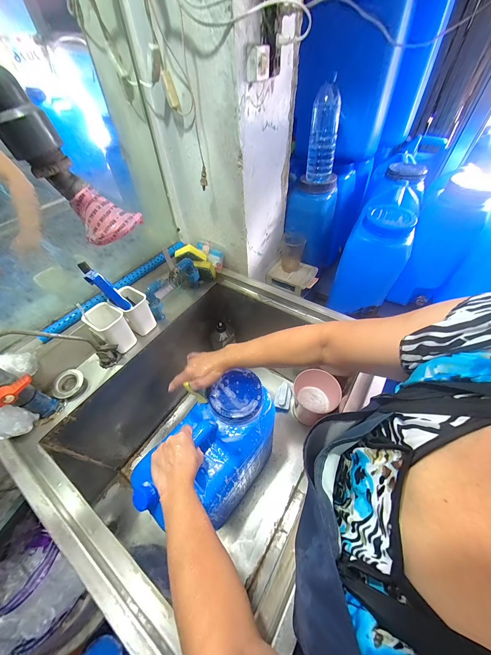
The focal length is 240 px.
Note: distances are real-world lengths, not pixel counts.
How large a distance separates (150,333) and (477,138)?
1.599m

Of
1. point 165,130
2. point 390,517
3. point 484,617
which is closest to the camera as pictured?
point 484,617

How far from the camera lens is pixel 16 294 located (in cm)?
52.9

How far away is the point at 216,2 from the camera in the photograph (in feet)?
1.285

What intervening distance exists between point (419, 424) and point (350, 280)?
624mm

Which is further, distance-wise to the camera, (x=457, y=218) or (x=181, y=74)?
(x=457, y=218)

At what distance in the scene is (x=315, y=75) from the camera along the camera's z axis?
675 mm

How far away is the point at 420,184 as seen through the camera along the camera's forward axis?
837 millimetres

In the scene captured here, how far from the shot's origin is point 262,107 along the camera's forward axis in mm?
541

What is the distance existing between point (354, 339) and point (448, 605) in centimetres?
25.2

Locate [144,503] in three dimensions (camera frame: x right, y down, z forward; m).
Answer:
(-0.172, 0.301, 0.405)

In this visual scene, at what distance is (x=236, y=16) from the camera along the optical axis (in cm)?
39.4

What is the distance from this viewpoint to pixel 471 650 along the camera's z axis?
112mm

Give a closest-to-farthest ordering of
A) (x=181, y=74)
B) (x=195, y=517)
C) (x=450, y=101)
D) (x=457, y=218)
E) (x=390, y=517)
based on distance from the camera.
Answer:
(x=390, y=517) → (x=195, y=517) → (x=181, y=74) → (x=457, y=218) → (x=450, y=101)

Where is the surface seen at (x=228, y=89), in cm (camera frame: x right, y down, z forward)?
(-3.4, -47.3, 47.1)

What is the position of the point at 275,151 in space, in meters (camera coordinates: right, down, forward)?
(0.085, -0.498, 0.672)

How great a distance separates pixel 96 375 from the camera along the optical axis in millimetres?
614

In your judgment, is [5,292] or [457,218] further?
[457,218]

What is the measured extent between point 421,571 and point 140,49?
910mm

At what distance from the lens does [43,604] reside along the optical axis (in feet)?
1.637

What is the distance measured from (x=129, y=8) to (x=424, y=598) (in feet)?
3.034

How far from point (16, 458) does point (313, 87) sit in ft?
3.833

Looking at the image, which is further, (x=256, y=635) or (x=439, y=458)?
(x=256, y=635)
